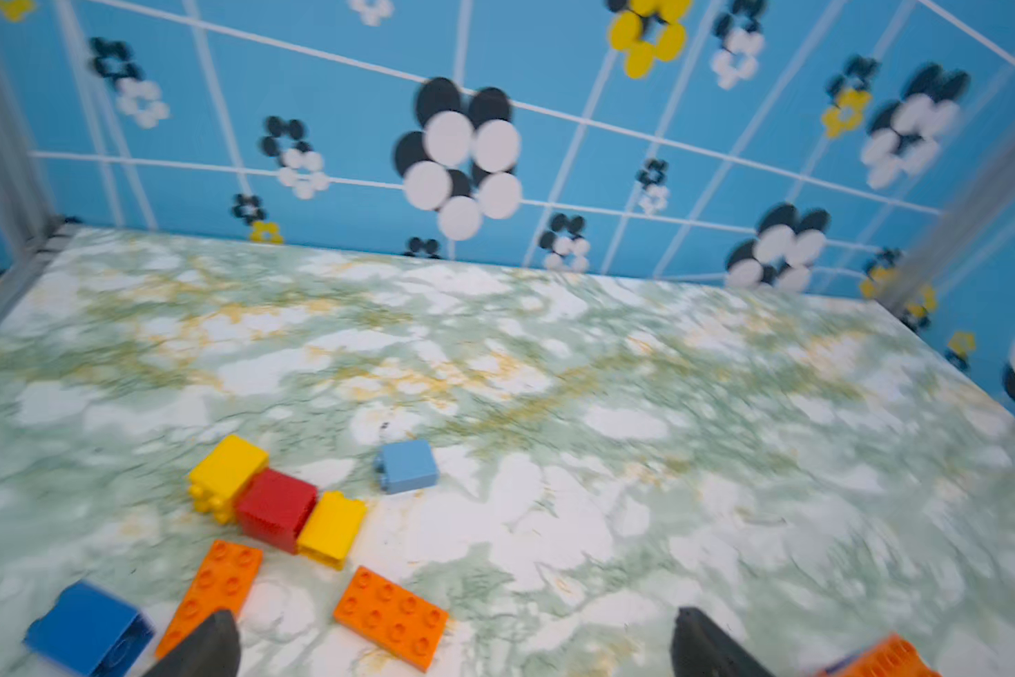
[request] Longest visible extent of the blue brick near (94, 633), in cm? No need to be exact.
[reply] 5 centimetres end to end.
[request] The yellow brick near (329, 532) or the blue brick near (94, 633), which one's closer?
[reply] The blue brick is the nearer one.
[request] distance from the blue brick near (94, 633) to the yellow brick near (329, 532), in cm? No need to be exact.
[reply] Straight line: 13 centimetres.
